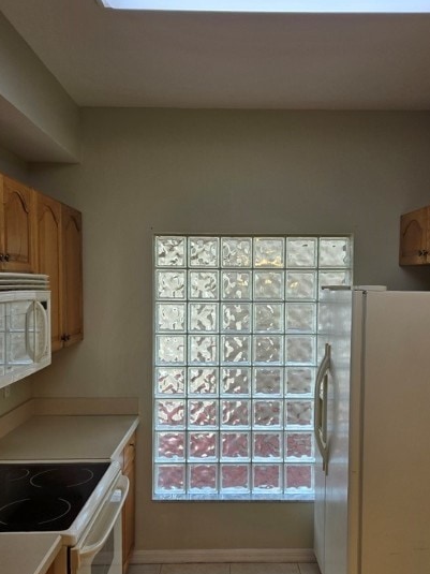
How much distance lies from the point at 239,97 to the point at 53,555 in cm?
224

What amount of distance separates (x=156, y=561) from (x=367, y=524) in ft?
4.55

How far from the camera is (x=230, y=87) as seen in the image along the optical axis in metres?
2.32

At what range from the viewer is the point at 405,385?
1.81 m

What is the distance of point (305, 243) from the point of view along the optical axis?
2658mm

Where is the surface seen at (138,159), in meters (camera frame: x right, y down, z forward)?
(-0.44, -0.74, 2.64)

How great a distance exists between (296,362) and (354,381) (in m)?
0.82

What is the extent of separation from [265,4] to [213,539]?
2697 millimetres

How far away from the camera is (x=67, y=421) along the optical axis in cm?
251

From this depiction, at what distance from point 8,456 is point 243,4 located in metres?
2.08

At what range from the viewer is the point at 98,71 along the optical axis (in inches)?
85.9

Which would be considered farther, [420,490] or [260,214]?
[260,214]

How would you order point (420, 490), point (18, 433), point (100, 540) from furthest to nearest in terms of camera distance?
point (18, 433) → point (420, 490) → point (100, 540)

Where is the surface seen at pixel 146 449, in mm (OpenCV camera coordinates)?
(-407, 969, 2598)

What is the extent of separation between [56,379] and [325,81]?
7.22 ft

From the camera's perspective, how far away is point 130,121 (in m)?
2.64

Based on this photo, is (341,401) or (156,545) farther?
(156,545)

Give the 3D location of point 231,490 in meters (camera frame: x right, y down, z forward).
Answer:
(0.10, 1.24, 2.62)

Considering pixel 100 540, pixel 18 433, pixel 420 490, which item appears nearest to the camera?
pixel 100 540

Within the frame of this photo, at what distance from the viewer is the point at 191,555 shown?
2.55 m

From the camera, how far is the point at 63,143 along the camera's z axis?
2.37 metres

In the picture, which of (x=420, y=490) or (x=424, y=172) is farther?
(x=424, y=172)

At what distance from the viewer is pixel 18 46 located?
1845 mm
